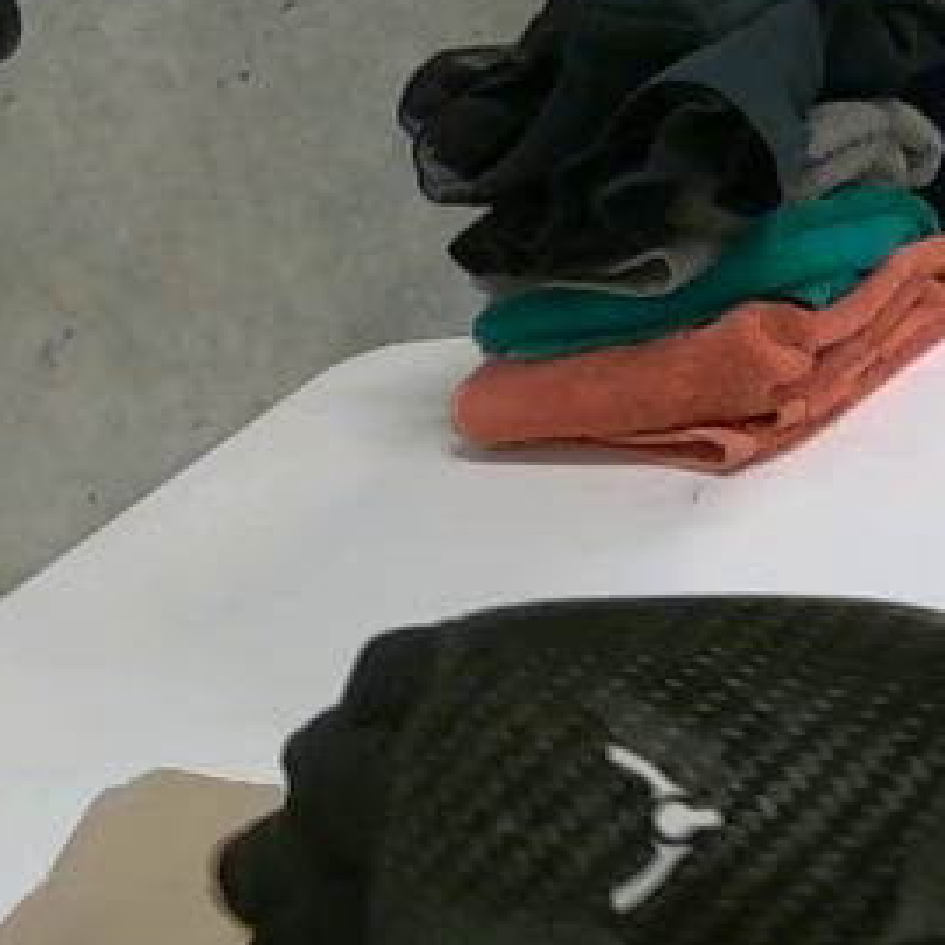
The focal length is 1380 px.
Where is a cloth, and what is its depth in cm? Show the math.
Pixel: (719, 400)
Edges: (713, 324), (751, 462)
Span in pixels = √((751 - 713)² + (462 - 324)²) = 143 px
Real span ≈ 6.3 cm
Depth = focal length × real span / span in pixels = 1380 × 6.3 / 143 = 60.8 cm
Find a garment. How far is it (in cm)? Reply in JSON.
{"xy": [663, 85], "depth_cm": 52.9}
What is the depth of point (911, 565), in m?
0.485
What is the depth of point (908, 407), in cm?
60.4
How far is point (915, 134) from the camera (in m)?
0.649
